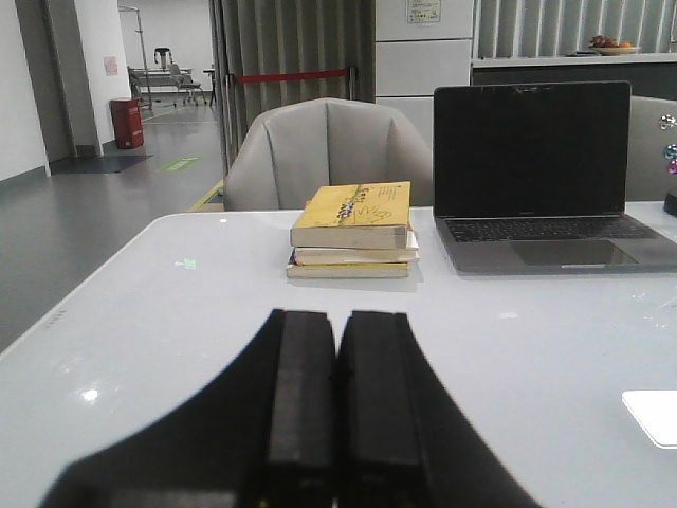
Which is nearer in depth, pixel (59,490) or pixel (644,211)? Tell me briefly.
It looks like pixel (59,490) is nearer.
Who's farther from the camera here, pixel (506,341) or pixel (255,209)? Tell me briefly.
It would be pixel (255,209).
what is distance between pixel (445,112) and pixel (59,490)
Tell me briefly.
Roughly 80.2 cm in a straight line.
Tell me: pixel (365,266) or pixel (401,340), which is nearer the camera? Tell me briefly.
Looks like pixel (401,340).
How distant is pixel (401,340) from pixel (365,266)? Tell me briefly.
Just about 54.4 cm.
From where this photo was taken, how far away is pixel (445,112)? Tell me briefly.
That's 80.8 cm.
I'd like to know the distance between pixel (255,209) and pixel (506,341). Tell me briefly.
Somewhere around 71.6 cm.
